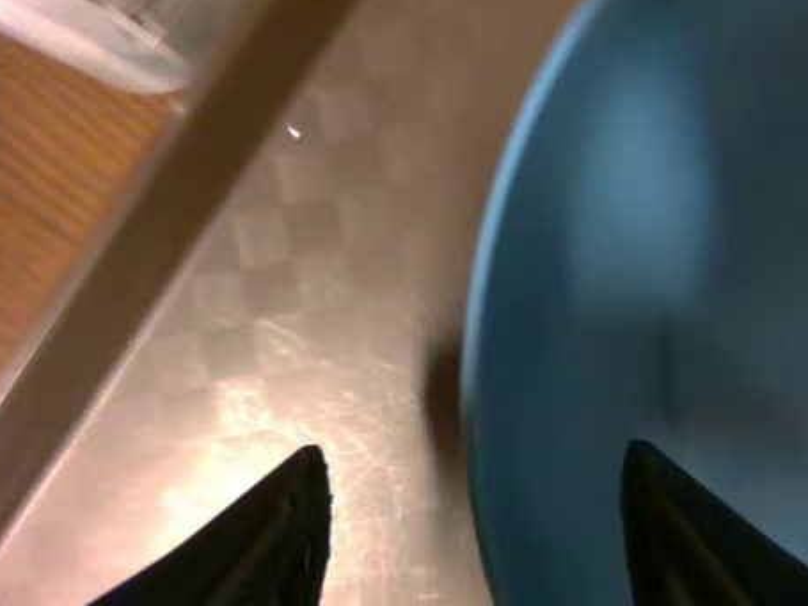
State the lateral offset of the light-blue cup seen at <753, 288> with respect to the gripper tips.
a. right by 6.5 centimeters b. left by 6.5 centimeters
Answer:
a. right by 6.5 centimeters
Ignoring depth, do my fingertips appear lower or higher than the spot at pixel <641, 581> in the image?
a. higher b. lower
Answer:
a. higher
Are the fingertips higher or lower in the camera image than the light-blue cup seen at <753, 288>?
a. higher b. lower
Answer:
b. lower
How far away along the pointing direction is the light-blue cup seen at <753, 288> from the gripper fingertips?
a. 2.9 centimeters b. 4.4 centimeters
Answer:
b. 4.4 centimeters
